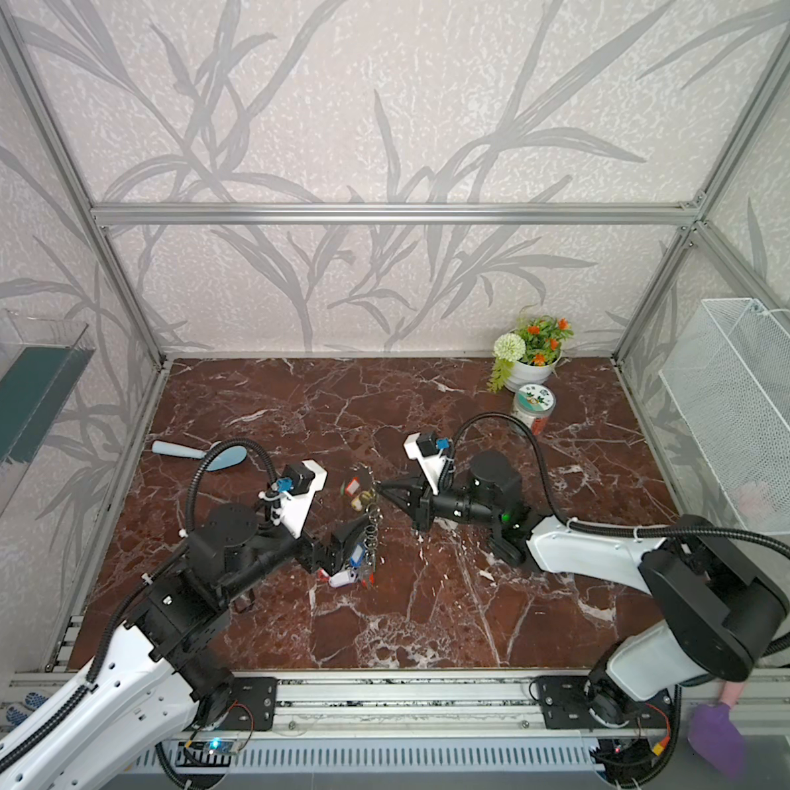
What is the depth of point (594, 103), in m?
0.843
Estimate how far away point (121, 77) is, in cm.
80.6
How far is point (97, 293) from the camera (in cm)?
103.6
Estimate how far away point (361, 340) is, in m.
1.258
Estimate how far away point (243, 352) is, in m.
1.274
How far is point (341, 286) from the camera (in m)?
1.134
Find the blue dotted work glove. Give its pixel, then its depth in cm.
(33, 701), 75.4 cm
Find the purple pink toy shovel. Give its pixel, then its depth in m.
(712, 733), 0.718 m
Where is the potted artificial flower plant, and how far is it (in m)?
(528, 353), 1.066 m
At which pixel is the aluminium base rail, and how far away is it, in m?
(343, 721), 0.741 m
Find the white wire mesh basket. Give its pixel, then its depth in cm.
(777, 464), 78.9 cm
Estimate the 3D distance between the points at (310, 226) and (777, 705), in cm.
116.3
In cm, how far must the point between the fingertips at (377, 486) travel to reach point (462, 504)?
14.5
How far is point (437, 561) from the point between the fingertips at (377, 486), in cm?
21.8
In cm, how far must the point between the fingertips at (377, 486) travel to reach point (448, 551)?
22.5
